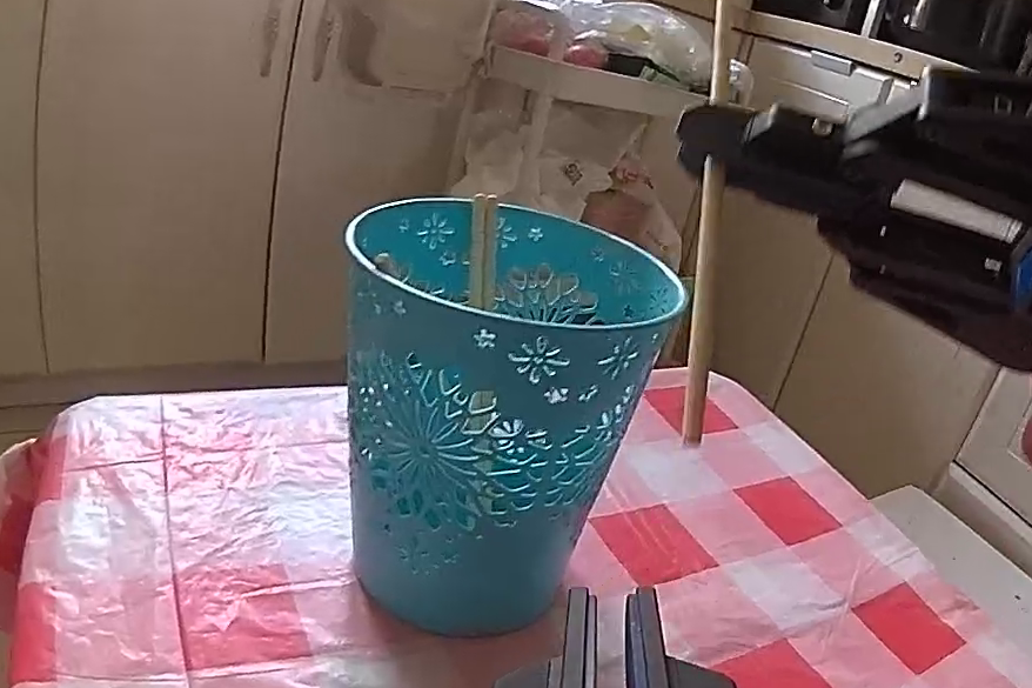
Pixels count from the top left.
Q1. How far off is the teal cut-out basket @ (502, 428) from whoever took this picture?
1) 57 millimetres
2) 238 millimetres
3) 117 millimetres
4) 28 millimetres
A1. 2

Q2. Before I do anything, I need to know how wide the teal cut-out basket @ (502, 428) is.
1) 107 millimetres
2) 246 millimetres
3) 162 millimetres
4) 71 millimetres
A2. 1

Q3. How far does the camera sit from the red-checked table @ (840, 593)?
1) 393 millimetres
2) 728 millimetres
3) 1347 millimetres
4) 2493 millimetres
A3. 1

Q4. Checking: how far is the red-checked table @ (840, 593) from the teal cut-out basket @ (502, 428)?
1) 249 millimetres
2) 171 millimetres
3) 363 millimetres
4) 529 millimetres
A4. 1

